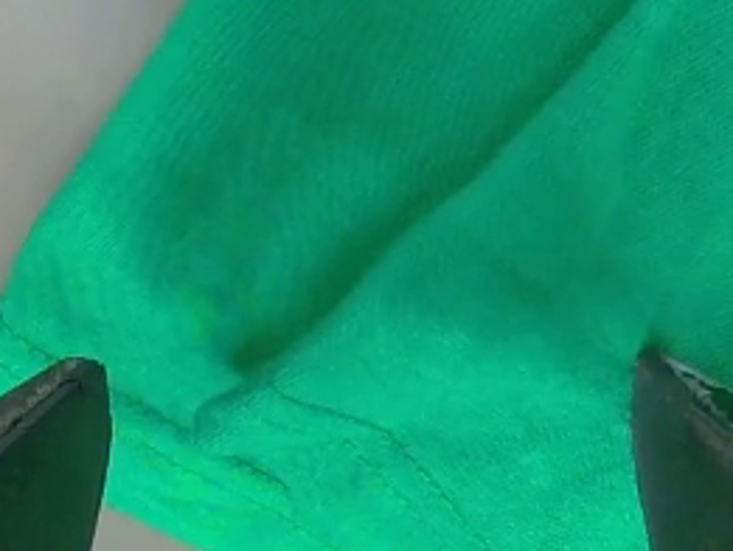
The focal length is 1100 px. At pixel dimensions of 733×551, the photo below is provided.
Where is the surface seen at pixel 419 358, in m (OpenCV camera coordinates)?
(0.007, 0.011, 0.148)

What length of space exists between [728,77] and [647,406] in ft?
0.143

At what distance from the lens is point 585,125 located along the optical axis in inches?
5.11

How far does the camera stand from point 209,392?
0.168 m

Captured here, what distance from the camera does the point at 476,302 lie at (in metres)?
0.144

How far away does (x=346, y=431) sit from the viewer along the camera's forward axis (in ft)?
0.531

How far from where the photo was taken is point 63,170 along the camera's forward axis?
17.1 cm

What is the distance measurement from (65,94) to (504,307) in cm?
7.3

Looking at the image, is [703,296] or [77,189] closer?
[703,296]

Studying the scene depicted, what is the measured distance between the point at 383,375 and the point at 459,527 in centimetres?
3.1

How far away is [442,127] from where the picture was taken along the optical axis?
0.139 metres

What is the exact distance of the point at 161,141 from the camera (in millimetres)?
154

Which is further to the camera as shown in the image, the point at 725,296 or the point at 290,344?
the point at 290,344

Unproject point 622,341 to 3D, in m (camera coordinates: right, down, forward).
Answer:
(0.033, 0.008, 0.142)

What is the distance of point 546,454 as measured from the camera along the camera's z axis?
0.157 metres

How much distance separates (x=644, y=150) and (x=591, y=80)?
0.010 metres

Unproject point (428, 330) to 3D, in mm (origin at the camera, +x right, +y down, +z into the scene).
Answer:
(8, 7, 146)

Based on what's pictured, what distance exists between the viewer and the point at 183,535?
7.52 inches

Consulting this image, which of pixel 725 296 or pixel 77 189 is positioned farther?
pixel 77 189

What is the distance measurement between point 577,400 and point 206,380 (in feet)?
0.183

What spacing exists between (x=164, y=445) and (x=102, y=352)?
0.018m
